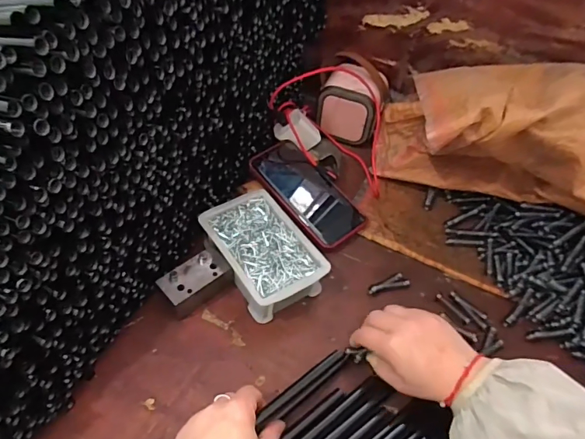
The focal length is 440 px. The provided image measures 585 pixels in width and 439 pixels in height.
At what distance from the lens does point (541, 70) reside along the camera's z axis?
533mm

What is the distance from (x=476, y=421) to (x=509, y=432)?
0.097 feet

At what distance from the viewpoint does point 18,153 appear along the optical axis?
0.32 metres

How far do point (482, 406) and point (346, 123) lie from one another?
439 mm

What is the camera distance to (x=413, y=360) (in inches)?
15.57

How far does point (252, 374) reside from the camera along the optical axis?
0.45m

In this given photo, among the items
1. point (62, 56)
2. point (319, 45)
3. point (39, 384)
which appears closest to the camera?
point (62, 56)

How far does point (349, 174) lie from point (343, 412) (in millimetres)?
353

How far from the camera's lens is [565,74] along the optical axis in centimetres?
48.9

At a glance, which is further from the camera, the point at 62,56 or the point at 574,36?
the point at 574,36

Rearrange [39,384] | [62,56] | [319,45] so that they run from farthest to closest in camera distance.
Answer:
[319,45] > [39,384] > [62,56]

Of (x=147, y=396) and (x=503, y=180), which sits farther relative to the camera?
(x=503, y=180)

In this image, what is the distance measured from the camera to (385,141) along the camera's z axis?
2.267 feet

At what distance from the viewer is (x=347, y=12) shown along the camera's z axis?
2.156 ft

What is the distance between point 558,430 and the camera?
31.4cm

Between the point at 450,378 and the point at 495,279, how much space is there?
199 millimetres

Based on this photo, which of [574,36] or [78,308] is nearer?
[78,308]

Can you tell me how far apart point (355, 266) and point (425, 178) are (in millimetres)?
164

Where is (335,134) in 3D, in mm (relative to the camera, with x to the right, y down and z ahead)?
(60, -123, 684)

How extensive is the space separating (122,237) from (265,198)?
0.628 ft

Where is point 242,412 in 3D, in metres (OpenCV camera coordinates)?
(-0.044, 0.165, 0.355)

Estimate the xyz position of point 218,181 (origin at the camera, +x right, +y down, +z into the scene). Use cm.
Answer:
(-9.6, -4.5, 55.9)

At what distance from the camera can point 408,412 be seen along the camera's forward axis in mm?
439
